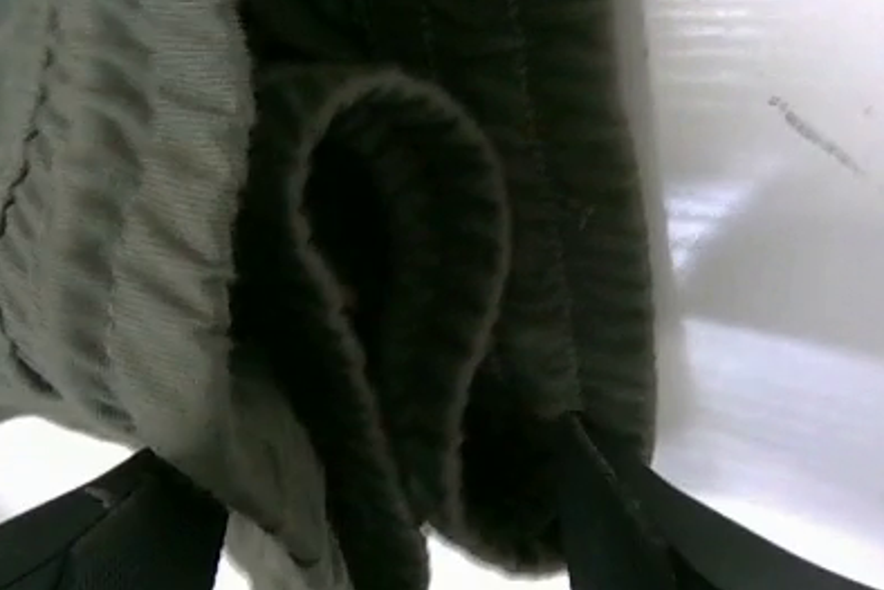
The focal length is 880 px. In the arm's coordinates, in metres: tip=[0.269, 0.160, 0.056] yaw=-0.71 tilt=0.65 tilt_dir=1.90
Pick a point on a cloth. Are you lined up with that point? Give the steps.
Cloth: pixel (176, 120)
Spot straight below the gripper: (393, 427)
Gap right in the picture ≈ -0.015 m
Gap up in the picture ≈ 0.058 m
Picture right, in the arm's axes = (cos(yaw), sin(yaw)) = (cos(-0.71), sin(-0.71)) = (0.758, -0.652)
Picture up, in the arm's axes = (-sin(yaw), cos(yaw)) = (0.652, 0.758)
Move = gap right * picture right + gap up * picture up = -0.015 * (0.758, -0.652) + 0.058 * (0.652, 0.758) = (0.026, 0.054) m
New position = tip + move = (0.269, 0.160) + (0.026, 0.054) = (0.295, 0.214) m
Length of the move = sqrt(0.026^2 + 0.054^2) = 0.060 m
Lined up (within 0.02 m)? 0.060 >= 0.02, so no
